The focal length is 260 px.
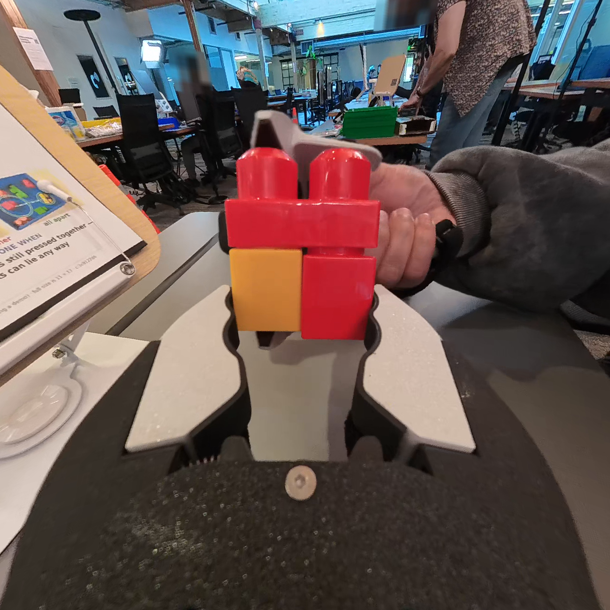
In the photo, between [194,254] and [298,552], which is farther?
[194,254]

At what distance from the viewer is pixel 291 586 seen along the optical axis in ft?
0.124

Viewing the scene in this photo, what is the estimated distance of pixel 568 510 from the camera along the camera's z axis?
49 mm

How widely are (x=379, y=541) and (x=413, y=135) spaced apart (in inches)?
69.22

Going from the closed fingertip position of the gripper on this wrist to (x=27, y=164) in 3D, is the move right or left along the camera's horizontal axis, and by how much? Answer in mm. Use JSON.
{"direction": "left", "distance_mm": 230}

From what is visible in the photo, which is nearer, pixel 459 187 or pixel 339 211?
pixel 339 211

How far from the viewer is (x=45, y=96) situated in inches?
163.63

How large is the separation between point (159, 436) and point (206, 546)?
0.028 meters

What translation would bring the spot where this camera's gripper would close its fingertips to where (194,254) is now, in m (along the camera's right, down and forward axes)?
(-0.229, -0.097, 0.392)

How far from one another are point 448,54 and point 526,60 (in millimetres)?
1709

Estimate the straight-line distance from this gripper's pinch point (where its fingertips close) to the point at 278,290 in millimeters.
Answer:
32

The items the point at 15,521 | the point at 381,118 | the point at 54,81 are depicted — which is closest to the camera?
the point at 15,521

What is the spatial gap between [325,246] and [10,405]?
15.18 inches

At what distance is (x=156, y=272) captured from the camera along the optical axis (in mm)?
488

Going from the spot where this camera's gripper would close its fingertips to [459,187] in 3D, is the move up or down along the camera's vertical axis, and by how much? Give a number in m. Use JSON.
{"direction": "up", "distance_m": 0.089}

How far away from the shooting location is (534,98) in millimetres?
2612

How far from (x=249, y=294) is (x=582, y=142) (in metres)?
3.823

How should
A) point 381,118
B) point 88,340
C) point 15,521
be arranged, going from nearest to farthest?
1. point 15,521
2. point 88,340
3. point 381,118

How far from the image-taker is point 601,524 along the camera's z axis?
0.576 ft

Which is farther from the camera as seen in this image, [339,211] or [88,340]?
[88,340]

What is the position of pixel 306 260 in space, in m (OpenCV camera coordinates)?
(0.000, -0.019, 0.108)

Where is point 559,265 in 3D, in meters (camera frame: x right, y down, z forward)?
(0.235, -0.036, 0.236)

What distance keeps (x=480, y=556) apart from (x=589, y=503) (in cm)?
25.1

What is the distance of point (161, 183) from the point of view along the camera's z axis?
2950mm

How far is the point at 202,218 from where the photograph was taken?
69.3 centimetres

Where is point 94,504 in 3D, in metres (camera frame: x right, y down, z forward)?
(-0.040, 0.038, 0.049)

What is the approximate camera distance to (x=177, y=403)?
0.223 ft
